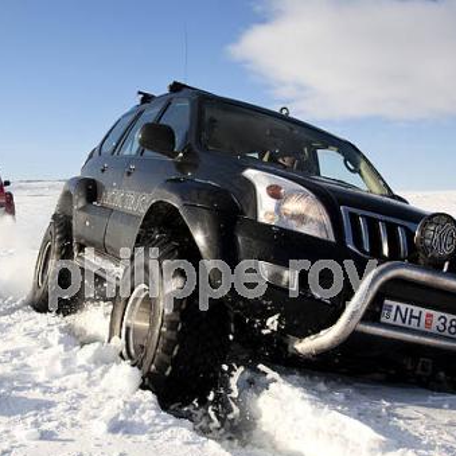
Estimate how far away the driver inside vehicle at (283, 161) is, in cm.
391.9
